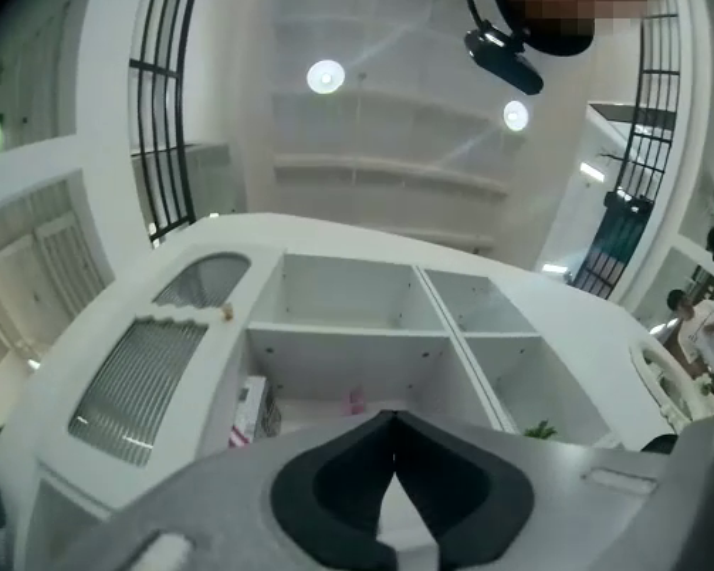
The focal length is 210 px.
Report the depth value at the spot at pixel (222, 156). About 291.6 centimetres from the camera.
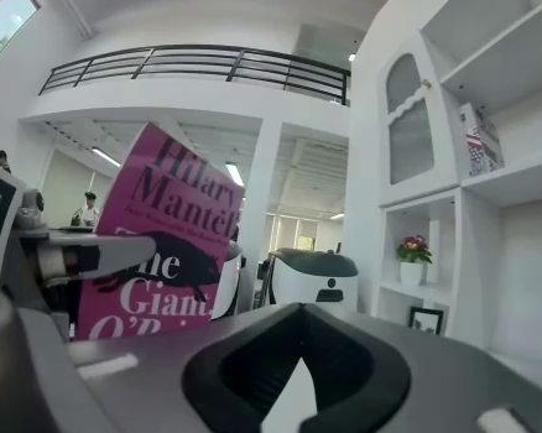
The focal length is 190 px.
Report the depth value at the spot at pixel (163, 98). About 190.8 centimetres from the camera.
